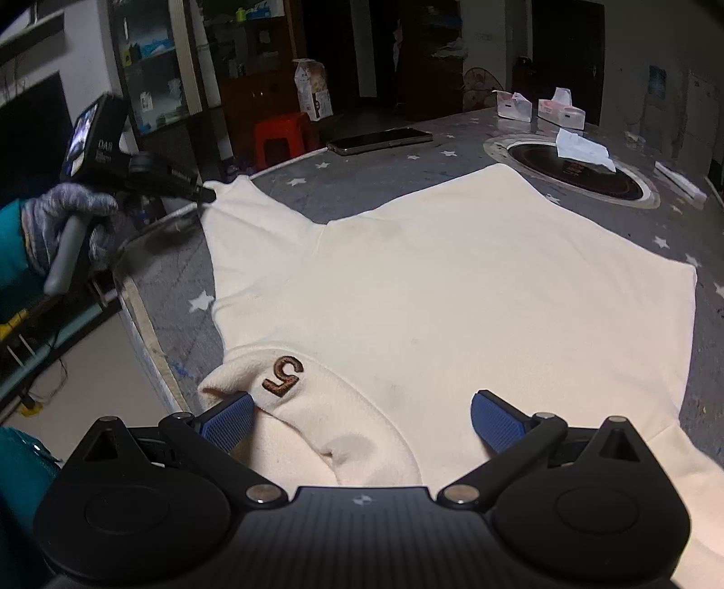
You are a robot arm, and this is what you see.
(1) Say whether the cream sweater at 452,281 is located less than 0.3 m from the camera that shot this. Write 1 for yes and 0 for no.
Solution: 1
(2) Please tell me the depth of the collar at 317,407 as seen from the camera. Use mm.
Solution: 145
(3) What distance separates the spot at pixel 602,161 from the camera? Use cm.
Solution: 44.0
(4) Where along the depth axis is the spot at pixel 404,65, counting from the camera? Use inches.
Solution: 121.9
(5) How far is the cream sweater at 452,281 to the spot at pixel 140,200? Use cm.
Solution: 30.0
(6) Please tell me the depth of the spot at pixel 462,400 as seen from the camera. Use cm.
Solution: 15.2
